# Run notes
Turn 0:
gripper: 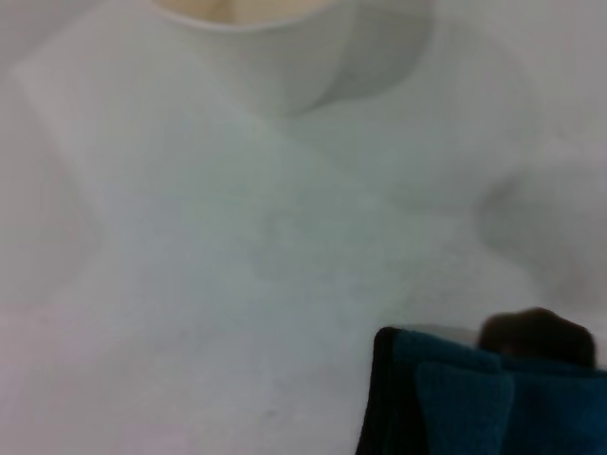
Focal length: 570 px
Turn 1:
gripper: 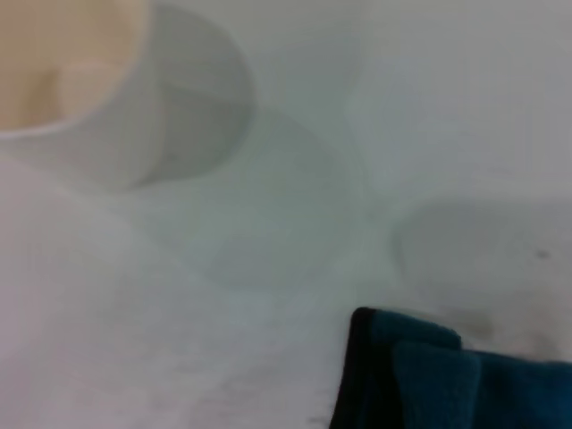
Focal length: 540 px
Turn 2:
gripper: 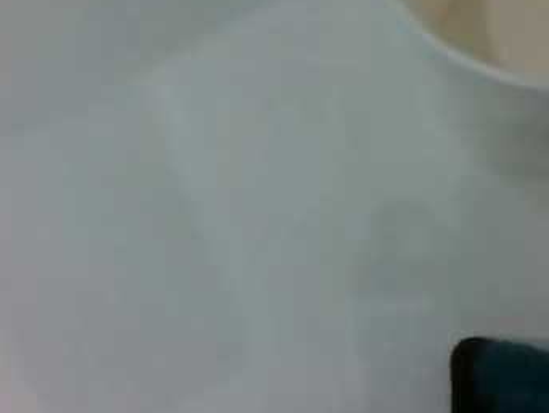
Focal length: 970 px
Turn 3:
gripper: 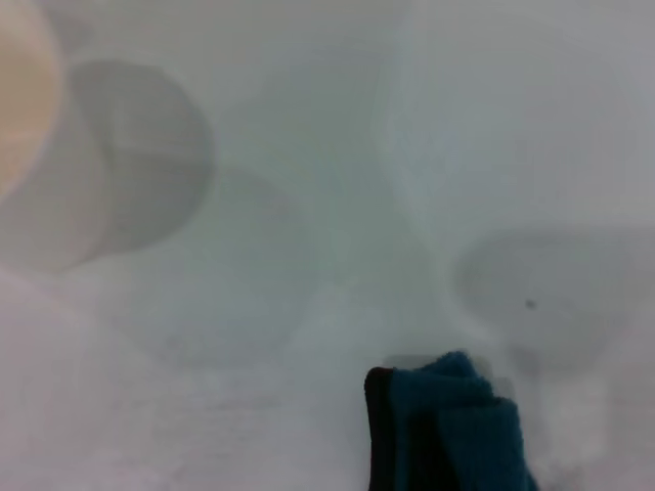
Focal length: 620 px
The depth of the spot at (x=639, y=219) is 232 mm.
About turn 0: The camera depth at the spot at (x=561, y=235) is 207 mm.
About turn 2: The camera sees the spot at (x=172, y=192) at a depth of 237 mm.
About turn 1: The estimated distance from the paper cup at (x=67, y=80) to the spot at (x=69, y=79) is 1 mm.
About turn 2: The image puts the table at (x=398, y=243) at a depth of 225 mm.
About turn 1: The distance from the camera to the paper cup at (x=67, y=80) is 215 mm.
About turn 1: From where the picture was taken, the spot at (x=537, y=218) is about 219 mm away.
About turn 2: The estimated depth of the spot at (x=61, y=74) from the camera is 250 mm.
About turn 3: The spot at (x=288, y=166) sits 229 mm from the camera.
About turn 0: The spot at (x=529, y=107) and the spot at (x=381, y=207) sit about 67 mm from each other.
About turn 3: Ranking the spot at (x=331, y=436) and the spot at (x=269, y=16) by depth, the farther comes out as the spot at (x=269, y=16).
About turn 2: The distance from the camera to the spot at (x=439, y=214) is 225 mm.
